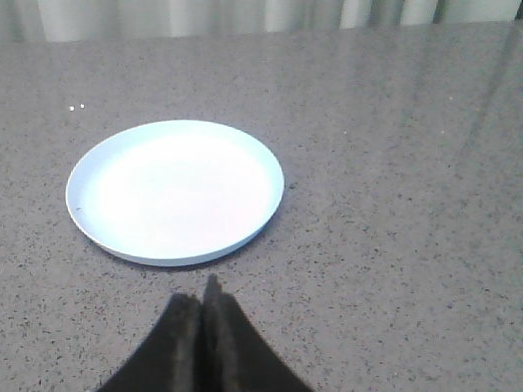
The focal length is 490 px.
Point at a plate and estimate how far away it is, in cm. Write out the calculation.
Location: (178, 192)
Opposite edges: (66, 193), (281, 193)
Apparent span = 281 − 66 = 215 px
Actual span ≈ 18.2 cm
Depth = focal length × actual span / apparent span = 490 × 18.2 / 215 = 41.5 cm
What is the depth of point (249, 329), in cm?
10.1
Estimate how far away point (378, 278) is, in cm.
35.6
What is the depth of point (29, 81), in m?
0.608
